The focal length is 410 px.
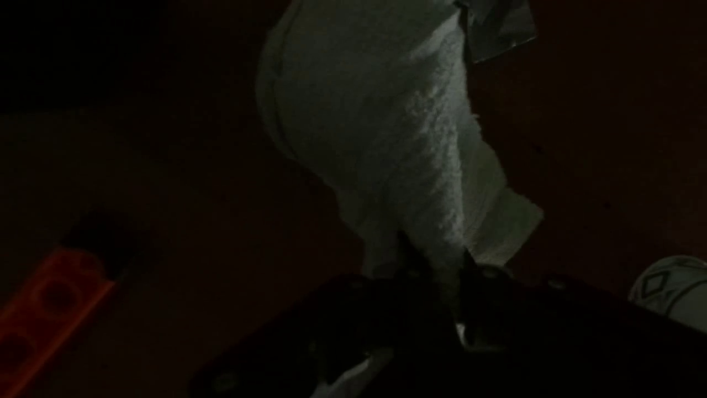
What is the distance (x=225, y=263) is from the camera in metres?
0.281

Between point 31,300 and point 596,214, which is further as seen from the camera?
point 596,214

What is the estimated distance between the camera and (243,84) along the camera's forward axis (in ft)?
0.816

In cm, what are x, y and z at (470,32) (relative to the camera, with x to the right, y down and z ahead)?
(7.0, -10.3, 24.7)

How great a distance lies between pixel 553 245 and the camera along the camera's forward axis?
11.31 inches

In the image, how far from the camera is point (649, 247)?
0.291 metres

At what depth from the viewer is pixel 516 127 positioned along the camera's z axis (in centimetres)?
26.5

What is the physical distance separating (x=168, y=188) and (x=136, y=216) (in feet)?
0.096

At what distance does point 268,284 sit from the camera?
0.287 meters

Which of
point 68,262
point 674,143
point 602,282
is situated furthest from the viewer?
point 602,282

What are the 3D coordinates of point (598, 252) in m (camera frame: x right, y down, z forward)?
(0.174, 0.037, 0.290)

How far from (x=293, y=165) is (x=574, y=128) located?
18.6 cm

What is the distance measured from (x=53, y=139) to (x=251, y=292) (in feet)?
0.518

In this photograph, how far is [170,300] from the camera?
0.936 ft

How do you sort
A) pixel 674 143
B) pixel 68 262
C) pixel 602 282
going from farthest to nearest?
1. pixel 602 282
2. pixel 674 143
3. pixel 68 262

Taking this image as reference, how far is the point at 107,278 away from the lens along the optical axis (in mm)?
254

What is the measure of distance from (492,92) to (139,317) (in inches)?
11.21

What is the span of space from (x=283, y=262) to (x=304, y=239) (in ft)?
0.075

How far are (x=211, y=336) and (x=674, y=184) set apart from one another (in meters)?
0.343

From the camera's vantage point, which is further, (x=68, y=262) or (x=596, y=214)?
(x=596, y=214)

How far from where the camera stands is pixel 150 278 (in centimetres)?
27.9

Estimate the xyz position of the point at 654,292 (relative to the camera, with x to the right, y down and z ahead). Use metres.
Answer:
(0.207, 0.063, 0.280)

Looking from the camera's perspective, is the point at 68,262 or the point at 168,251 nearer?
the point at 68,262
